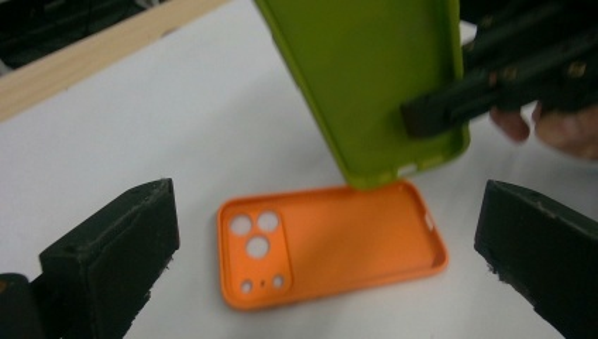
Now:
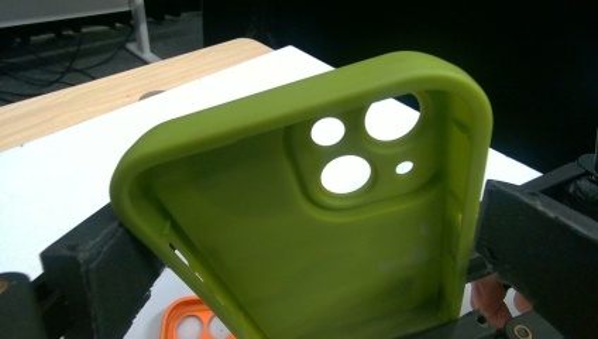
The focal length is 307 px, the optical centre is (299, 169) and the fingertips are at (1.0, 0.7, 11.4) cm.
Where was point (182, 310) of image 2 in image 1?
[233, 209]
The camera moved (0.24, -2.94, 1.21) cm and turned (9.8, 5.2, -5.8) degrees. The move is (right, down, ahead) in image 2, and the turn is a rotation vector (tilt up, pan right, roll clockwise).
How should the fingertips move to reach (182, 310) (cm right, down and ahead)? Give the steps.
Match in image 1: (233, 209)
Lens distortion: small
Without the rotation = (233, 209) rotated by (-9.8, -5.2, 5.8) degrees = (193, 257)
Parallax in y = 257 - 310 = -53 px
Pixels from centre = 257 - 169 = 88 px
Depth = (focal length * move down - pixels from centre * move ahead) / parallax = (307 * (-2.94) - 88 * 1.21) / (-53) = (-902.58 - 106.48) / (-53) = -1009.06 / (-53) = 19.0 cm
Right of the camera = (x - centre x) * depth / focal length = (182 - 299) * 19.0 / 307 = -7.2 cm
Down from the camera = (y - centre y) * depth / focal length = (310 - 169) * 19.0 / 307 = 8.7 cm
From the fingertips = (right, down, depth) - fingertips = (-7.2, 8.7, 19.0) - (1.0, 0.7, 11.4) = (-8.2, 8.0, 7.6) cm
Between the fingers? no
